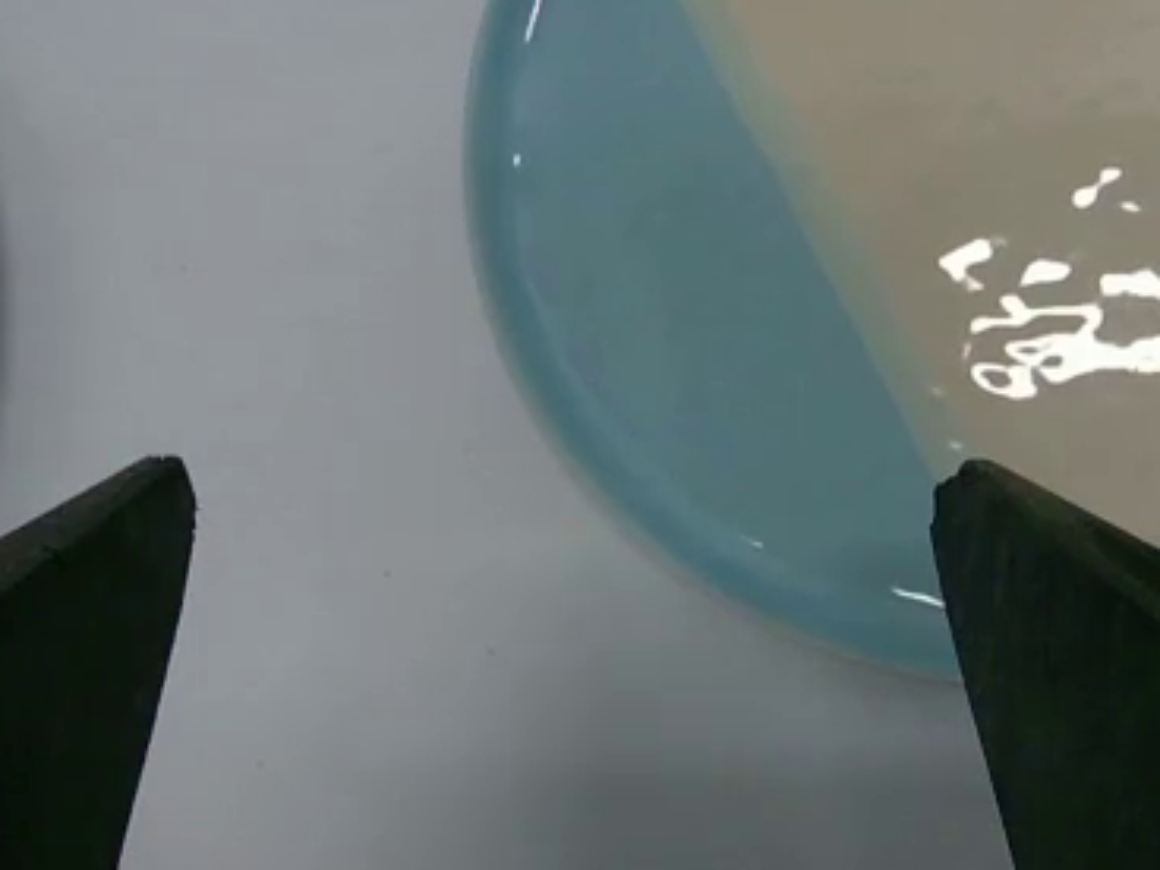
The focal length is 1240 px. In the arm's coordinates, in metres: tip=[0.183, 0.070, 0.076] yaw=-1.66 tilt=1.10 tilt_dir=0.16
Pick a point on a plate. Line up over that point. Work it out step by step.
Plate: pixel (1019, 55)
Going straight down, the gripper lands at: (779, 501)
Offset right in the image ≈ 0.048 m
Offset up in the image ≈ 0.079 m
Image right, in the arm's axes = (cos(yaw), sin(yaw)) = (cos(-1.66), sin(-1.66)) = (-0.089, -0.996)
Image up, in the arm's axes = (-sin(yaw), cos(yaw)) = (0.996, -0.089)
Move = offset right * image right + offset up * image up = 0.048 * (-0.089, -0.996) + 0.079 * (0.996, -0.089) = (0.074, -0.055) m
New position = tip + move = (0.183, 0.070) + (0.074, -0.055) = (0.257, 0.015) m
Length of the move = sqrt(0.074^2 + (-0.055)^2) = 0.092 m
Lined up to begin with (within 0.02 m)? 0.092 >= 0.02, so no
